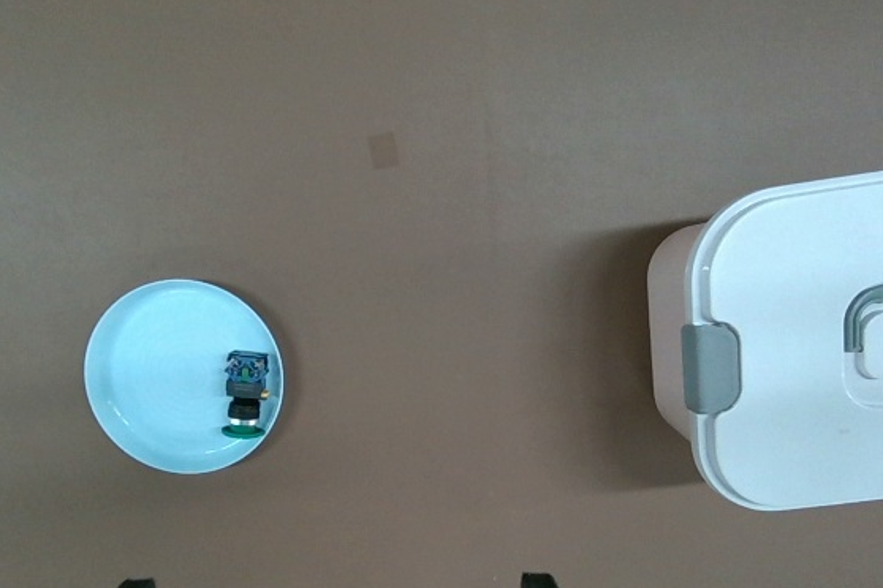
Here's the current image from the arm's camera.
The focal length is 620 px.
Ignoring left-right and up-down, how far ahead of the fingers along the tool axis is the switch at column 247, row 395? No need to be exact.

39 cm.

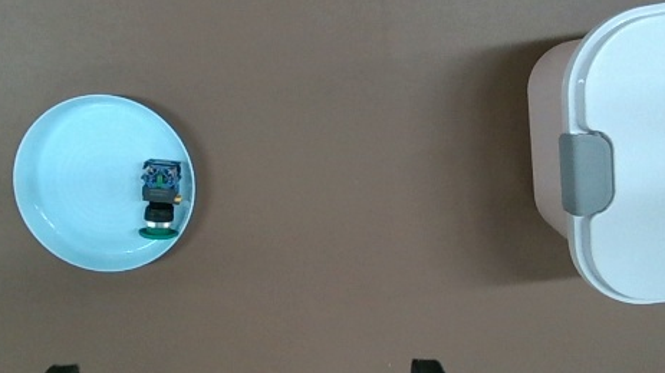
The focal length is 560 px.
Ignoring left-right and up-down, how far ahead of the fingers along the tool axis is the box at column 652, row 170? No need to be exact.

26 cm.

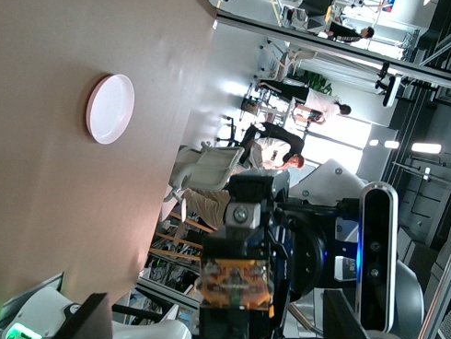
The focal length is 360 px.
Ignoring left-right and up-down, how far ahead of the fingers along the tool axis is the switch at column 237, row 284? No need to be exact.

6 cm.

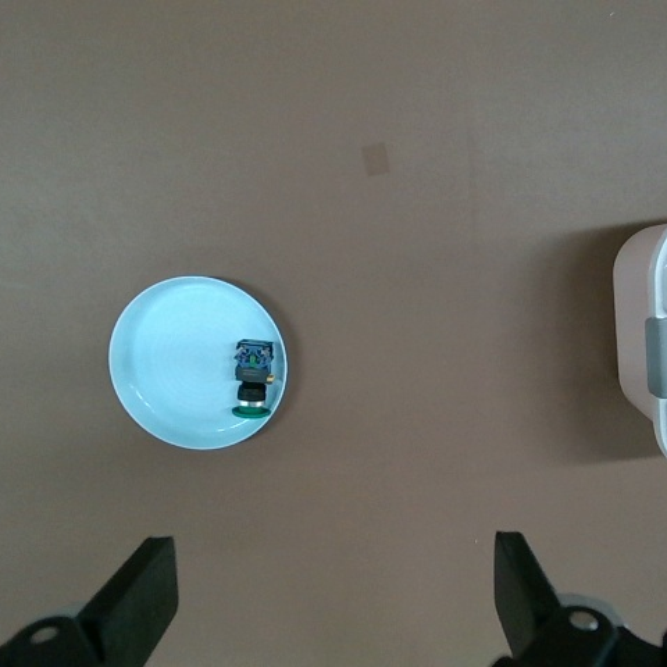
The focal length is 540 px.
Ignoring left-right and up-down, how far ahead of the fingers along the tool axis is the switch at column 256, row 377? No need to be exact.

38 cm.

